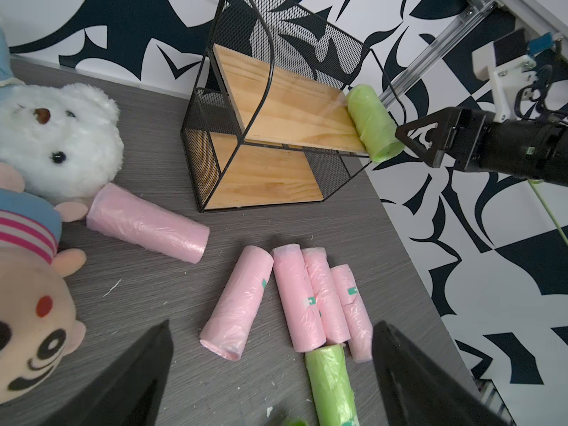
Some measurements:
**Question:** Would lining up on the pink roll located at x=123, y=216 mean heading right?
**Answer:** No.

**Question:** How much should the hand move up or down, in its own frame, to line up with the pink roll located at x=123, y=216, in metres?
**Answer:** 0.048 m down.

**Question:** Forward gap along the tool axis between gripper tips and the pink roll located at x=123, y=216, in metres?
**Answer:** 0.180 m.

